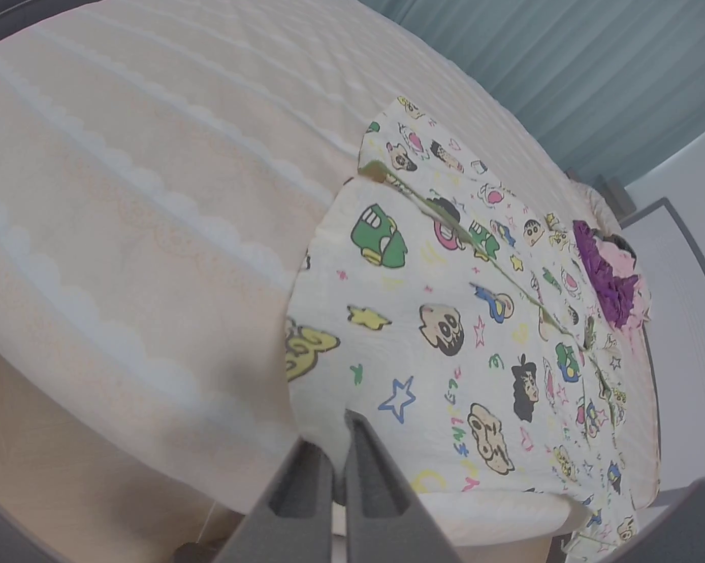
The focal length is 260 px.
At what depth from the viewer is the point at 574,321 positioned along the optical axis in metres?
0.35

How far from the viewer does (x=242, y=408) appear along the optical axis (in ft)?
0.36

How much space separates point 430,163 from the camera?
0.29 metres

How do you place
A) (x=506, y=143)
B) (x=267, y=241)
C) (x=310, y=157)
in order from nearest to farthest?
(x=267, y=241)
(x=310, y=157)
(x=506, y=143)

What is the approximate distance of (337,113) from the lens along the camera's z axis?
25.3 centimetres

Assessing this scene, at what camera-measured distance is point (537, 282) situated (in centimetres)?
30.1

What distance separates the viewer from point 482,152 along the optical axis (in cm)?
44.1

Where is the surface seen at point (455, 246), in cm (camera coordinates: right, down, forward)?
(9.1, -3.0, 22.5)

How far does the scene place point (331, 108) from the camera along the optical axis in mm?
254

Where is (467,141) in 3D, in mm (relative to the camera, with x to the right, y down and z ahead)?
(212, -254, 425)

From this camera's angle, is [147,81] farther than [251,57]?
No

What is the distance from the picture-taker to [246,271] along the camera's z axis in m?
0.14

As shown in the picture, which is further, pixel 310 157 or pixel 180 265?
pixel 310 157

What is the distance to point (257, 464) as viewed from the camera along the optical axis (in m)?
0.11

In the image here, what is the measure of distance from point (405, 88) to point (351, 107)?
8.38 inches

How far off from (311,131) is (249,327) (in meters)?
0.19

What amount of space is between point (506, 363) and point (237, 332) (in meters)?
0.21

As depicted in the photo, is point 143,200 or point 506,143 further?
point 506,143

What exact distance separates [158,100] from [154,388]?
21.3 centimetres

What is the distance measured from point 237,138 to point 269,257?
4.17 inches

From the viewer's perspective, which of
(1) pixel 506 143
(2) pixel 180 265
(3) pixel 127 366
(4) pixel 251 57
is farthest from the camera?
(1) pixel 506 143

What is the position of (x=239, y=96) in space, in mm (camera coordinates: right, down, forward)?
(-101, -169, 196)

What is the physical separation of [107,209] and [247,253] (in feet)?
0.28
